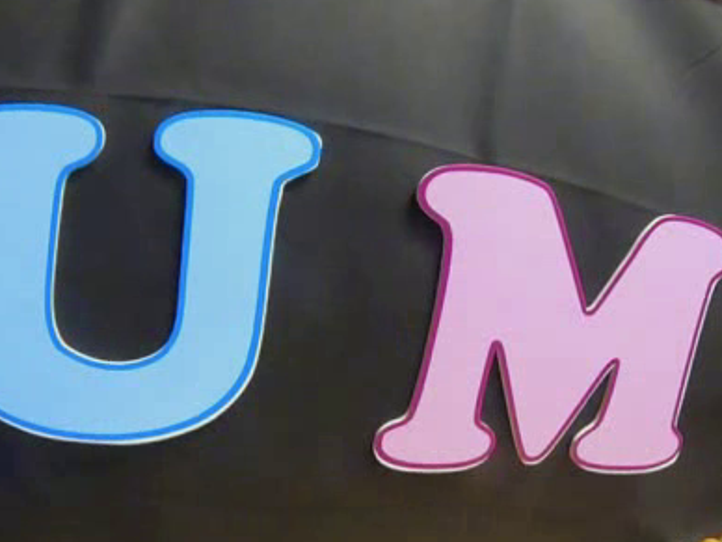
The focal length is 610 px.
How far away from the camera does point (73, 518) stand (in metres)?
0.45

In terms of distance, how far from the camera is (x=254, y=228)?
0.47 m

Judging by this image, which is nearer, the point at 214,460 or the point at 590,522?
the point at 214,460

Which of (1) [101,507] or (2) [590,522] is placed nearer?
(1) [101,507]

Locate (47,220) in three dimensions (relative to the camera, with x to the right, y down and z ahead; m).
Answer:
(-0.247, -0.056, 0.430)

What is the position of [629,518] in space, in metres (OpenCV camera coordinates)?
(0.305, 0.297, 0.561)

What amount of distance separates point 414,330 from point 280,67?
0.27 m

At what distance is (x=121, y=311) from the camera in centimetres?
44.8

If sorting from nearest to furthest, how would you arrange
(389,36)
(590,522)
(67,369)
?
(67,369) < (389,36) < (590,522)

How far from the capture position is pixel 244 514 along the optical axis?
1.607 feet

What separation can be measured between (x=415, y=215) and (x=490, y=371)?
0.17 m

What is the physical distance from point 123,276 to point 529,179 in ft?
1.12

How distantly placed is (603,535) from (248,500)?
0.40 meters

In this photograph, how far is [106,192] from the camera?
443 millimetres

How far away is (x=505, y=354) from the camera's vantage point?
50.5cm

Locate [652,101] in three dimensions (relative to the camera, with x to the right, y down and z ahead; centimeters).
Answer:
(28.3, -20.4, 52.4)

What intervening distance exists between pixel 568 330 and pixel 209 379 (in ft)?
1.03

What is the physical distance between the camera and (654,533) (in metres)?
0.57

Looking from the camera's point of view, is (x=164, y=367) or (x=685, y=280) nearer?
(x=164, y=367)

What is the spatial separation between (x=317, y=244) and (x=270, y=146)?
9.8 cm

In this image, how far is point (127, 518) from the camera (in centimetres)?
46.4

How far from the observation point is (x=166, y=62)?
1.470 ft

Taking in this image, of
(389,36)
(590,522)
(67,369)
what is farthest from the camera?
(590,522)
